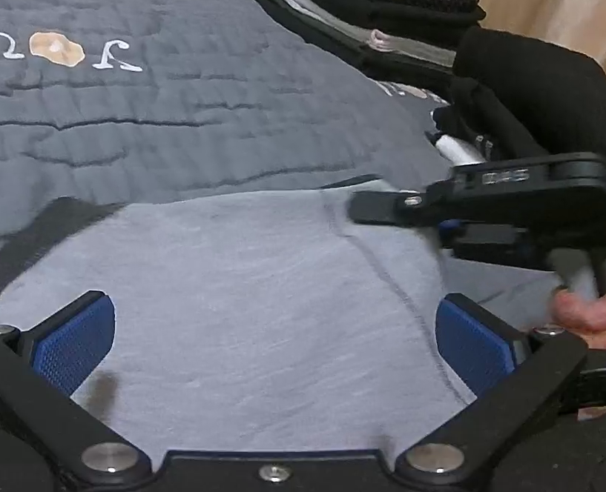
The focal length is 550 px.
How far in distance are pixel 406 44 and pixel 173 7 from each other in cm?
35.6

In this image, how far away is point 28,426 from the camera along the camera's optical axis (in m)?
0.07

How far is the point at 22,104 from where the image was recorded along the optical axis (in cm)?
38.2

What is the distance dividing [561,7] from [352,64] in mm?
1047

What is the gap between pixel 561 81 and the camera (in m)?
0.59

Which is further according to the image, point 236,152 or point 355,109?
point 355,109

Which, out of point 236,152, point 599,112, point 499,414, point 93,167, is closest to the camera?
point 499,414

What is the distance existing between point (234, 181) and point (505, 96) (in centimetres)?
36.1

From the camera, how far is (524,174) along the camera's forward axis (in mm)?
242

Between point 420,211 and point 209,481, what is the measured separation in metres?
0.23

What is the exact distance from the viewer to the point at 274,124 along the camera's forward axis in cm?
53.7

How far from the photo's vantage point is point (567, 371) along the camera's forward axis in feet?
0.28

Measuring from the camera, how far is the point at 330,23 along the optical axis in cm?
80.5

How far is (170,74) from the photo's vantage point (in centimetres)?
53.4

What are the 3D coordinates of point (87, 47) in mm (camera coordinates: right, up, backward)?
(-215, 195, -501)

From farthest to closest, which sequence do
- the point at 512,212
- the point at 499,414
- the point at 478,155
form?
the point at 478,155, the point at 512,212, the point at 499,414

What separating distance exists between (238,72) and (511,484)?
0.59 meters

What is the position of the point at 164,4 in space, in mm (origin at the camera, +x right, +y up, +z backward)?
(-196, 340, -718)

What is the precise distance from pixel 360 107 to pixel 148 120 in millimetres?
302

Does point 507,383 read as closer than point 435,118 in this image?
Yes

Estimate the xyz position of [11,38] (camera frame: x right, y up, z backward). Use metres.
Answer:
(-0.274, 0.187, -0.443)

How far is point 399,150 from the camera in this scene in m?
0.61

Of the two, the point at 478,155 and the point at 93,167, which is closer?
the point at 93,167
